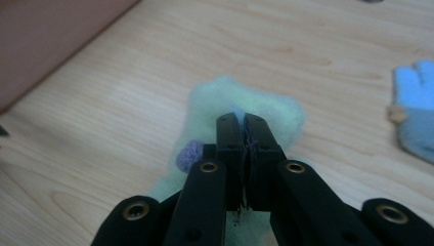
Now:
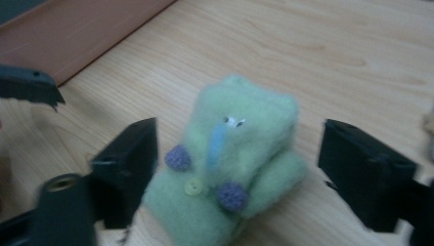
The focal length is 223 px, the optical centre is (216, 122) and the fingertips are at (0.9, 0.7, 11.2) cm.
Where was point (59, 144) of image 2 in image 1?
[13, 186]
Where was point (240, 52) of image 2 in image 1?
[211, 59]
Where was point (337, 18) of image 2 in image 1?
[297, 20]
